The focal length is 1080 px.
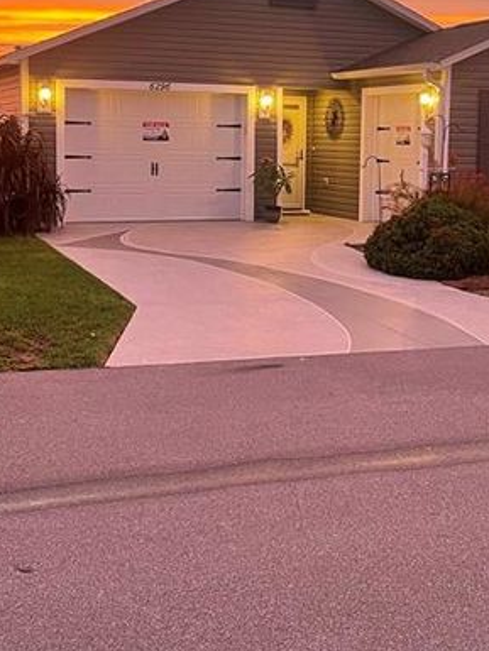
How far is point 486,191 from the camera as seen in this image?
13.9 m

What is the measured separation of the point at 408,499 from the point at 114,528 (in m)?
1.43

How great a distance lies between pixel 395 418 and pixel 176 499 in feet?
6.53

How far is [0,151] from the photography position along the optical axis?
630 inches

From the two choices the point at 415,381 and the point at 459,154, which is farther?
the point at 459,154

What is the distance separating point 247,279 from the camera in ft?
40.3

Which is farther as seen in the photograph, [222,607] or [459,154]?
[459,154]

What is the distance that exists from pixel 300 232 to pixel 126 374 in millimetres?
10005

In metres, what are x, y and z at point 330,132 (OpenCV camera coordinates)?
(1.63, -3.64, 20.22)

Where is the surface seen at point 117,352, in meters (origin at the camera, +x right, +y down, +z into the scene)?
(-0.98, 0.20, 8.48)

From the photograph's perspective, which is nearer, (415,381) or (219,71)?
(415,381)

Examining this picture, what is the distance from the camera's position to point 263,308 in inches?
416

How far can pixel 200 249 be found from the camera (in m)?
15.0

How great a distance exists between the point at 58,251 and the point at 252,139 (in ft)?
18.8

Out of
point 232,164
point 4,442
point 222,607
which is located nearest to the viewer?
point 222,607

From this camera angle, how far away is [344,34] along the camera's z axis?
63.4ft

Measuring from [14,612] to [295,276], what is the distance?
8903 millimetres

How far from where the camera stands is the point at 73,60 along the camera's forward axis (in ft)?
57.6

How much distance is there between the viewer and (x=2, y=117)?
16.9 metres

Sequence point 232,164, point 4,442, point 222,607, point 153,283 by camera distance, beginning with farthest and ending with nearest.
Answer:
point 232,164, point 153,283, point 4,442, point 222,607

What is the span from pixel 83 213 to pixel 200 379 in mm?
11071

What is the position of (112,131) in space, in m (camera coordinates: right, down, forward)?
(-2.24, -3.30, 18.25)

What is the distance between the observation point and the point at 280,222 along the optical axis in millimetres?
19154
